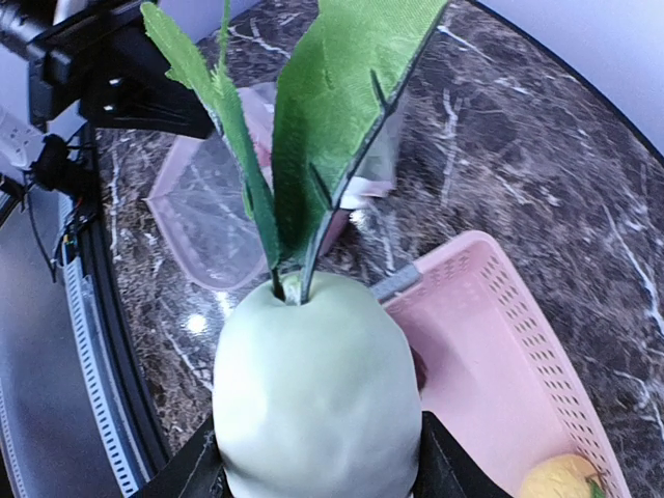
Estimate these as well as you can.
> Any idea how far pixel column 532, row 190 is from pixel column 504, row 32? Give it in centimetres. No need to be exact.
27 cm
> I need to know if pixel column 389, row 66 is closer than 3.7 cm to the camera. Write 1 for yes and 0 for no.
0
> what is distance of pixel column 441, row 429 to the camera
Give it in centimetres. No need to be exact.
8 cm
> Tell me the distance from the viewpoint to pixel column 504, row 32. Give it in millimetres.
410 mm
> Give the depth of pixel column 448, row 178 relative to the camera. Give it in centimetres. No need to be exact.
37 cm
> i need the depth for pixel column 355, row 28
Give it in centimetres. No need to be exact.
7 cm
